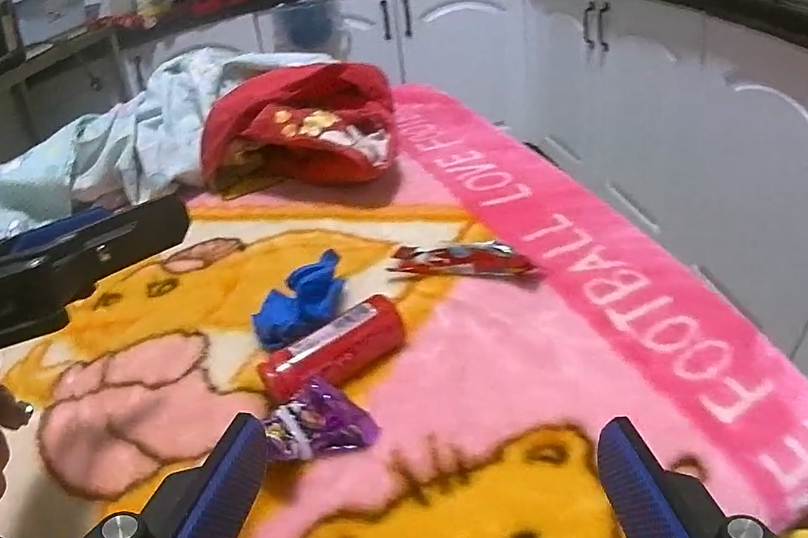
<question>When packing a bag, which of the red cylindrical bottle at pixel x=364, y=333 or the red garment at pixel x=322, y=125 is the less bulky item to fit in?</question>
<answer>the red cylindrical bottle</answer>
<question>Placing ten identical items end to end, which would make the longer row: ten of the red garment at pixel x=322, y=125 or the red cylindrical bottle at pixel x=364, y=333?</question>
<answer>the red garment</answer>
